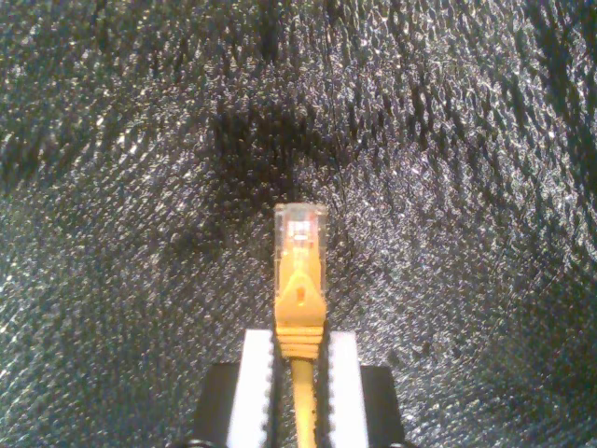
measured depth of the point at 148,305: 14.0 inches
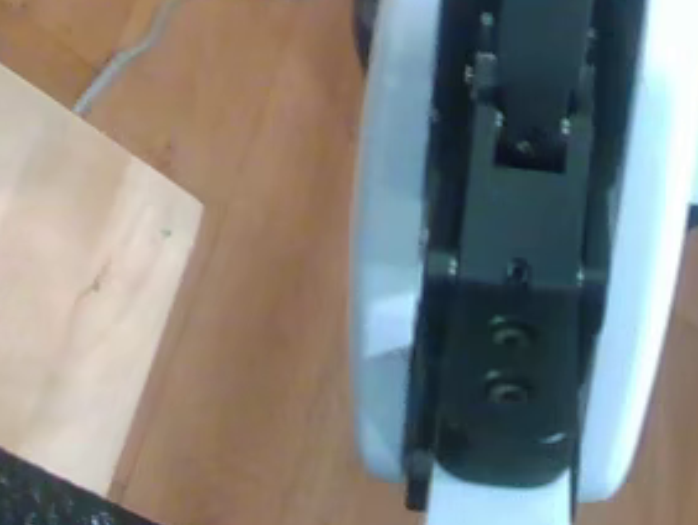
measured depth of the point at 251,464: 69.4 inches
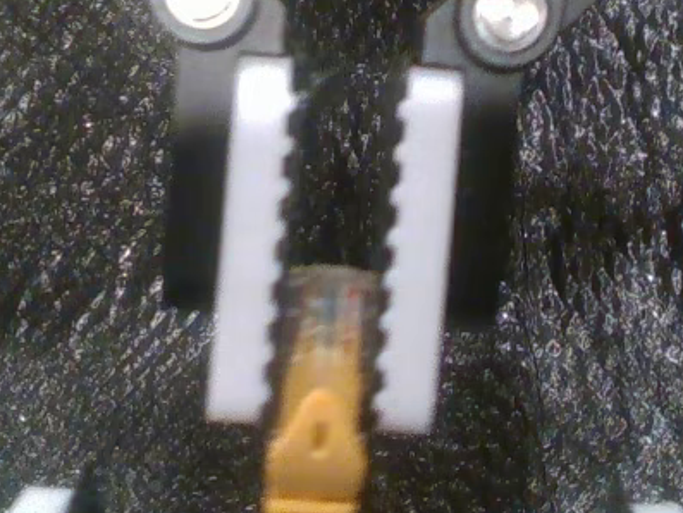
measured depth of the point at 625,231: 14.8 inches
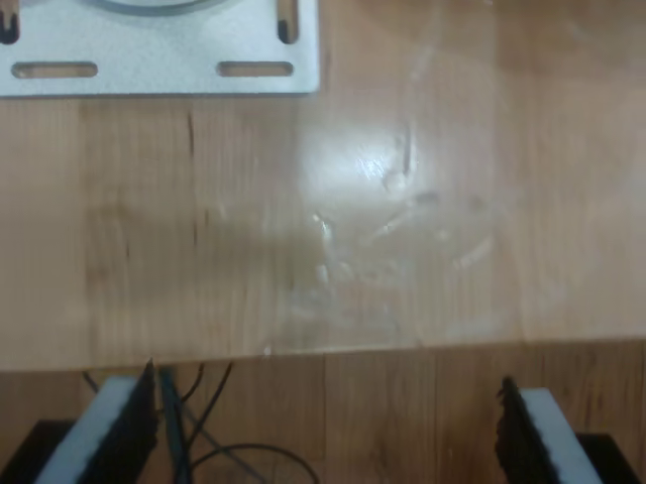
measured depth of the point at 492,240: 11.1 inches
